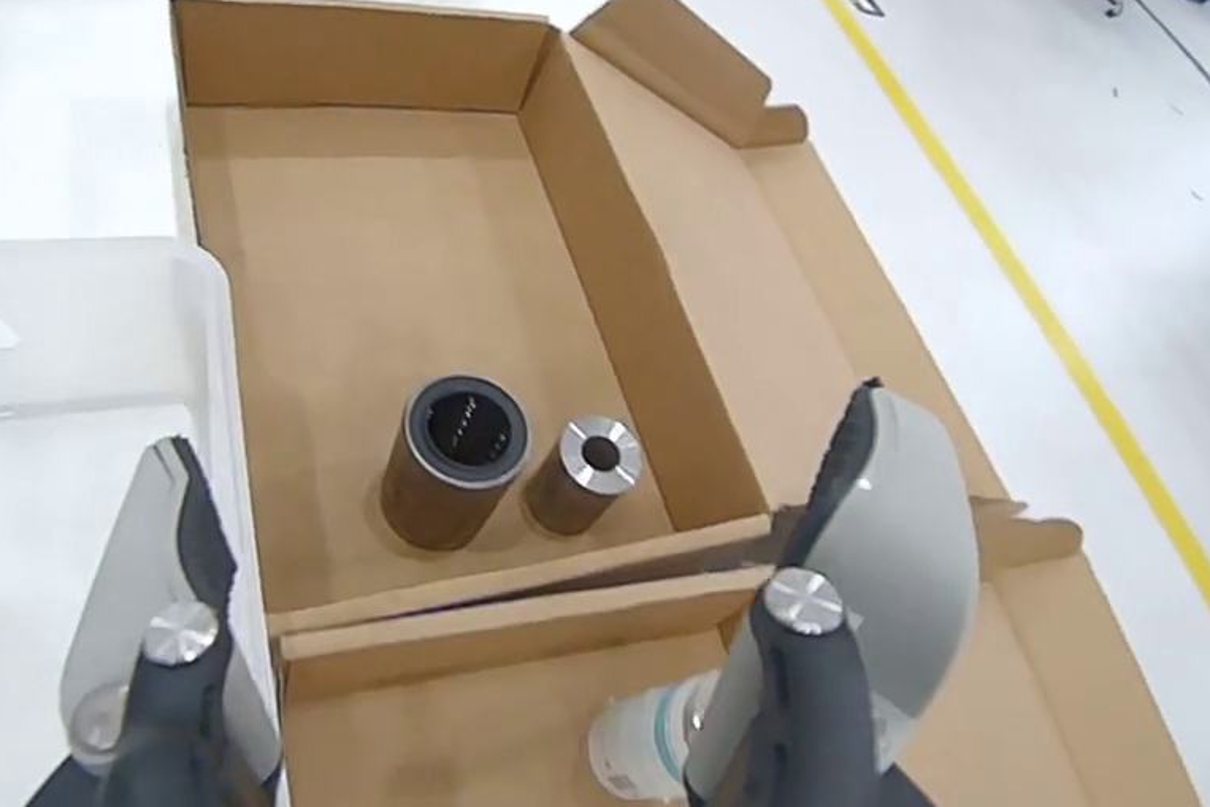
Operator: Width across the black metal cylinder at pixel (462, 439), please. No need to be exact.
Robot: roughly 4 cm
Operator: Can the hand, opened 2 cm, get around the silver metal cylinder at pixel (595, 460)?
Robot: no
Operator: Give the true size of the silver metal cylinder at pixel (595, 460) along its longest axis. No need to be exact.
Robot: roughly 6 cm
